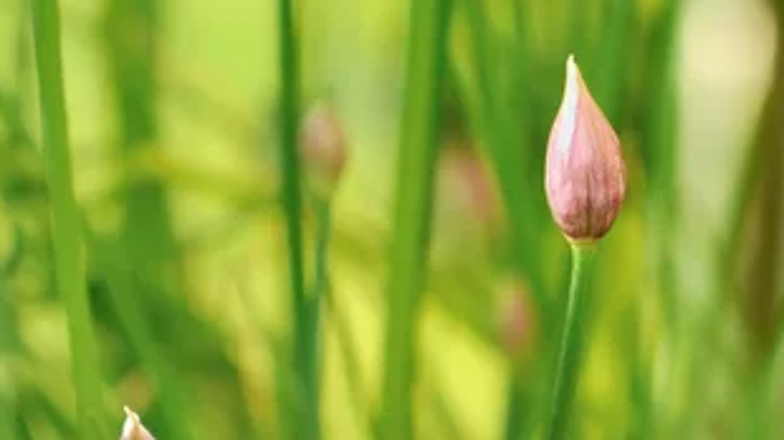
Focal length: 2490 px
which farther the bud sheath seen at x=582, y=165 or the surface at x=428, y=49: surface at x=428, y=49
camera-to-surface at x=593, y=140 distance (cm): 26
straight-line distance the surface at x=428, y=49 to the surface at x=593, y=140 (cm): 5
